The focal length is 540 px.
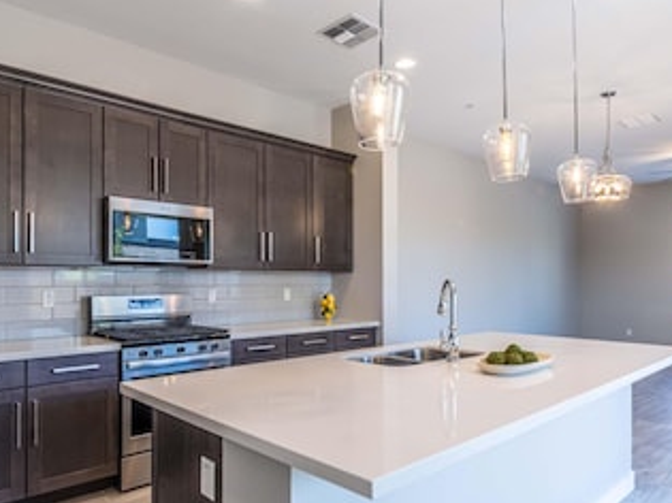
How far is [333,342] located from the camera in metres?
4.38

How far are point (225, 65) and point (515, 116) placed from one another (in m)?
2.92

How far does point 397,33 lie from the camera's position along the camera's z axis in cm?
364

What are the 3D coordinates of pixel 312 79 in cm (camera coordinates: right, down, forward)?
(-22, -139, 444)

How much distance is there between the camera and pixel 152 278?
3.80m

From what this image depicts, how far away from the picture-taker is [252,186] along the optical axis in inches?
165

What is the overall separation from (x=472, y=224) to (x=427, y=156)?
1304mm

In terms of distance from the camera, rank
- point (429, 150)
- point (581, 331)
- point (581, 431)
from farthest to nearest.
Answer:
point (581, 331)
point (429, 150)
point (581, 431)

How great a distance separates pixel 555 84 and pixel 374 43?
1.77m

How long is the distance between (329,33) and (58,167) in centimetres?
191

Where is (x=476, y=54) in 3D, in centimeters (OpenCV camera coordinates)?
(98, -140, 402)

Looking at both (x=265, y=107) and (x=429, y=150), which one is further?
(x=429, y=150)

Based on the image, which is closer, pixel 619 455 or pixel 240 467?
pixel 240 467

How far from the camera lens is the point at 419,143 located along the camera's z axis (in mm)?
6561

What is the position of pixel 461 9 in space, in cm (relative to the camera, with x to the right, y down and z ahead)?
(73, -144, 336)

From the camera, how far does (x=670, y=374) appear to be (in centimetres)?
722

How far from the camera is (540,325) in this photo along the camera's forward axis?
8976 mm

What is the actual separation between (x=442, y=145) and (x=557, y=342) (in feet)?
13.2

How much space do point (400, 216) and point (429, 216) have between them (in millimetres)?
582

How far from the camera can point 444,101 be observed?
509cm

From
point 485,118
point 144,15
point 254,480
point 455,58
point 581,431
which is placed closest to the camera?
point 254,480

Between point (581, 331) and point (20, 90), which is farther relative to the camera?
point (581, 331)

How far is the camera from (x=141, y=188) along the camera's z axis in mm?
3476
